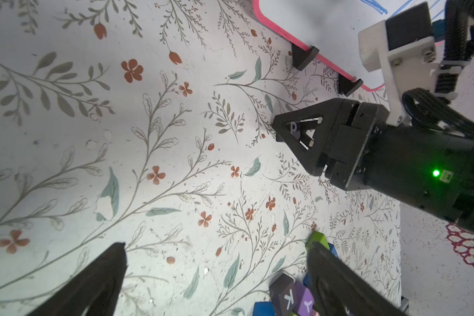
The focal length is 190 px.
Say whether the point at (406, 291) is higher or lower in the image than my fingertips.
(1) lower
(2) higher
1
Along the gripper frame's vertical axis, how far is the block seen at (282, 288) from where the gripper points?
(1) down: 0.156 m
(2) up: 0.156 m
1
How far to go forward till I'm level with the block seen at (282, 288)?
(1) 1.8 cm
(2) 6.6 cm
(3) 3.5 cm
2
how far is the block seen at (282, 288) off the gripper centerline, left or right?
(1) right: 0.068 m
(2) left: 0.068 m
1
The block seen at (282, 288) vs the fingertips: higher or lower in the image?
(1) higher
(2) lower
2
